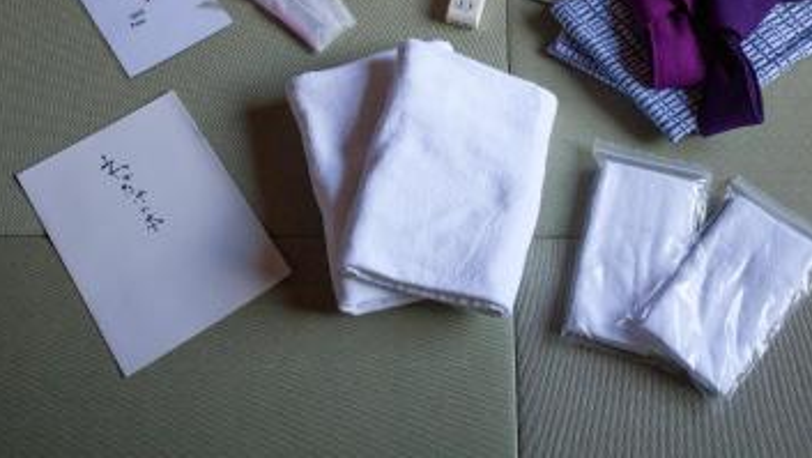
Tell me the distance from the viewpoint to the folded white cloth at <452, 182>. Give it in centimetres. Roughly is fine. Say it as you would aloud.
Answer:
one hundred thirty-five centimetres
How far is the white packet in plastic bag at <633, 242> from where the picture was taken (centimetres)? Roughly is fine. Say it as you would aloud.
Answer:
one hundred thirty-seven centimetres
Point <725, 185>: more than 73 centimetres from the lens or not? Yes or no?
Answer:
yes
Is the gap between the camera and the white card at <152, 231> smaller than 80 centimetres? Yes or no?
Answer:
no
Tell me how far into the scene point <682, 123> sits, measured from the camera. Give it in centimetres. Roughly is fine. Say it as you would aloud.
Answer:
one hundred forty-four centimetres
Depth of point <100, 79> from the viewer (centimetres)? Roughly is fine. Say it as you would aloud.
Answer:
one hundred forty-nine centimetres
